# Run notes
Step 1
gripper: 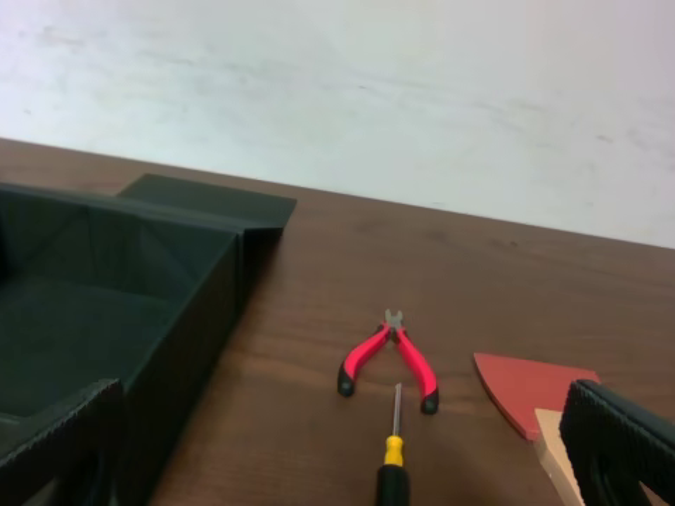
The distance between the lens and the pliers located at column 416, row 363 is 13.5 inches.
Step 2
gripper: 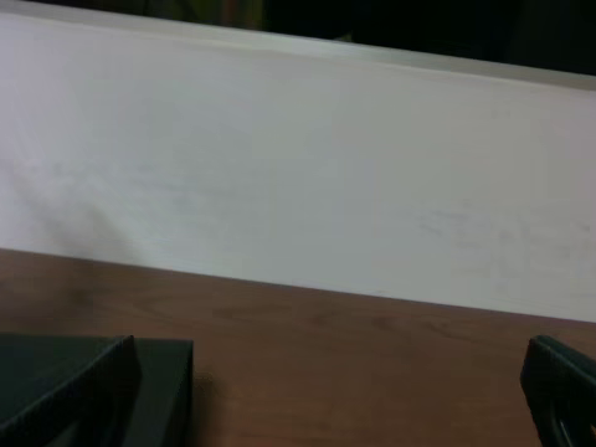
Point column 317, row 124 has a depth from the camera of 22.8 inches.
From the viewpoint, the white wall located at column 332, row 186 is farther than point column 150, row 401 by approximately 11.9 inches.
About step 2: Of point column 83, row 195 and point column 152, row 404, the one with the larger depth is point column 83, row 195.
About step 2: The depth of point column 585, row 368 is 2.8 inches.
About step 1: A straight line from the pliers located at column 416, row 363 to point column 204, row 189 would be 13.9 inches long.
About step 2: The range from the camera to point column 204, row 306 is 22.8 inches.
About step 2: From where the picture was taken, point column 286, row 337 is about 20.9 inches away.
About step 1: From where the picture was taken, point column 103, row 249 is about 14.1 inches away.
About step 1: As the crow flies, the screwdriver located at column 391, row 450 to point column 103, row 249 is 10.3 inches.
